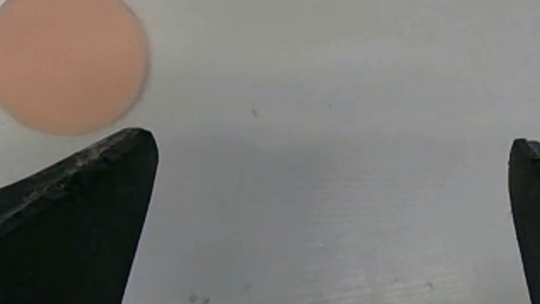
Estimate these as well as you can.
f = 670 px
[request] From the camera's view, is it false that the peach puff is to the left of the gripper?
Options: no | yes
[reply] no
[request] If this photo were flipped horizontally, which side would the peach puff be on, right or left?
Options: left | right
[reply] right
